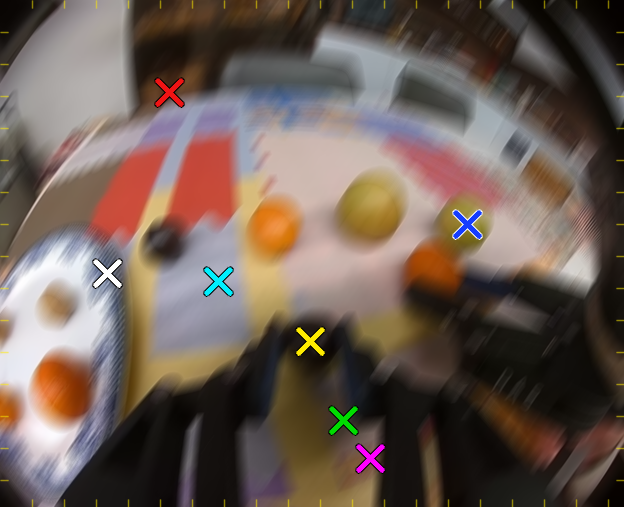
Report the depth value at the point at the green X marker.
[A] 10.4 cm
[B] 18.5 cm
A
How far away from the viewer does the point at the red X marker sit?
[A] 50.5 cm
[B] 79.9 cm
B
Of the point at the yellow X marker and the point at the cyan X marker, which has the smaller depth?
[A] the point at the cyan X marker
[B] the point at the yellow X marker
B
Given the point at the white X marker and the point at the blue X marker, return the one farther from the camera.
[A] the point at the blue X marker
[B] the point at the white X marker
A
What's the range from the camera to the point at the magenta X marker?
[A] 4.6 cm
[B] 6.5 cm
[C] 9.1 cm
C
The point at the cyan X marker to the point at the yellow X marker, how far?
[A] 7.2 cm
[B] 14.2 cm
A
